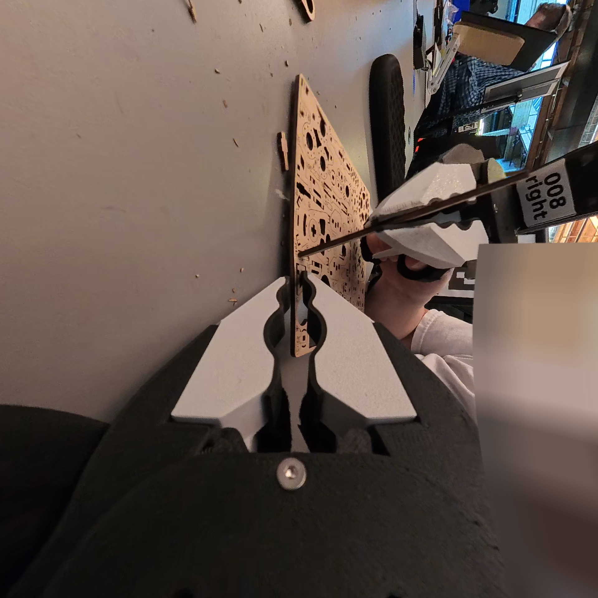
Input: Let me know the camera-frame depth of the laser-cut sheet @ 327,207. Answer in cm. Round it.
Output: Its depth is about 19 cm.
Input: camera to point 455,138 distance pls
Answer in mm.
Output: The camera is 1818 mm from point 455,138.
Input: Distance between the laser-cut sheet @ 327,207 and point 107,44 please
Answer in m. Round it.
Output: They're about 0.14 m apart.
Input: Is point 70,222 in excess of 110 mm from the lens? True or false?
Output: false
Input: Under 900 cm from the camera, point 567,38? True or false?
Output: true
